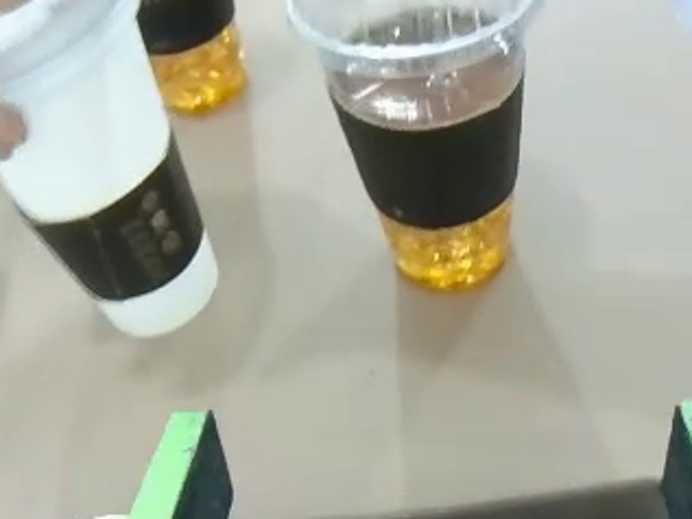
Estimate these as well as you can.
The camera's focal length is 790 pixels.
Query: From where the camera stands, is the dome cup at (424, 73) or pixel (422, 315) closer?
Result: the dome cup at (424, 73)
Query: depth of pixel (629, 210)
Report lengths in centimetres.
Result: 36.6 cm
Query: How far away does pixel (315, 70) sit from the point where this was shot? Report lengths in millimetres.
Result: 487 mm
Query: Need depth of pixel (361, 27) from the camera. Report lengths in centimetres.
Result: 24.4 cm
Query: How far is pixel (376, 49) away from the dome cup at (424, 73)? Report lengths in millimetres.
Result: 17 mm
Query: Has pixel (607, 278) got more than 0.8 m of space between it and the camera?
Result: no
